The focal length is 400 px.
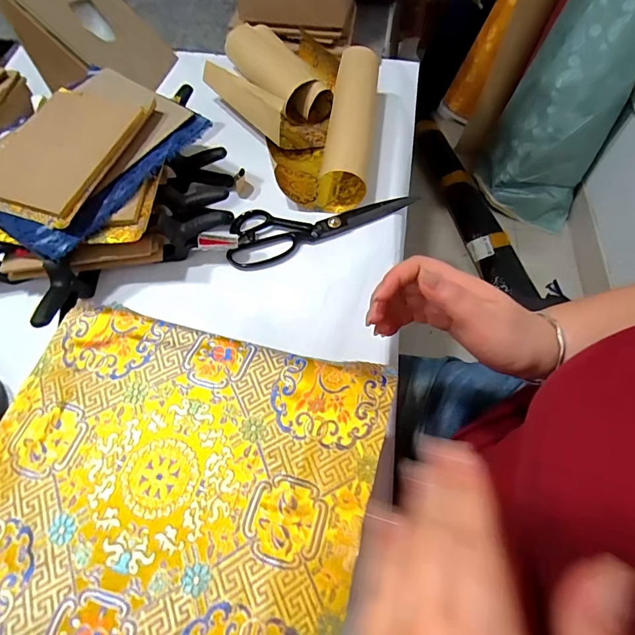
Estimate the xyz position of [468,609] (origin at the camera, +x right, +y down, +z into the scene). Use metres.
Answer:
(0.056, 0.108, 0.147)

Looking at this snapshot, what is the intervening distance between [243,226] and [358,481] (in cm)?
37.2

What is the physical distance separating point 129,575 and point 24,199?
0.463m

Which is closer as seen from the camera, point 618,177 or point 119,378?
point 119,378

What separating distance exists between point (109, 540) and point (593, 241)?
1641mm

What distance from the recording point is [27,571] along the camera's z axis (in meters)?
0.203

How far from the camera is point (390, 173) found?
2.316ft

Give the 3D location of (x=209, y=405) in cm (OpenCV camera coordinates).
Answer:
(-6.6, 5.4, 24.3)

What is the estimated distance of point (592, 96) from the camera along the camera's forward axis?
1.103m

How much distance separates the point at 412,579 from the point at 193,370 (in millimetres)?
166

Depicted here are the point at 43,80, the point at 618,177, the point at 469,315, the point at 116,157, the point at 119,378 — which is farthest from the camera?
the point at 618,177

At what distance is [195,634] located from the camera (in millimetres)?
189

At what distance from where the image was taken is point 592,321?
0.318 m

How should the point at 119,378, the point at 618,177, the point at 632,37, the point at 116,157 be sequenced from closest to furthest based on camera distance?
1. the point at 119,378
2. the point at 116,157
3. the point at 632,37
4. the point at 618,177

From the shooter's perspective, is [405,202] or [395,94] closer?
[405,202]

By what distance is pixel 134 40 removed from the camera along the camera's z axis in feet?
2.116

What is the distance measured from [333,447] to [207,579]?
9.1cm

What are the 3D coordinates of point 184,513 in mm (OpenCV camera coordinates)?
(-72, 105, 214)

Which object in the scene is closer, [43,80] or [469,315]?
[469,315]

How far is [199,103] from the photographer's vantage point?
2.348 ft

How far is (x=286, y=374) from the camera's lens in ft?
0.826

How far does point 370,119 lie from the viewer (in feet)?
2.031

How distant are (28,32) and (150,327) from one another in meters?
0.560
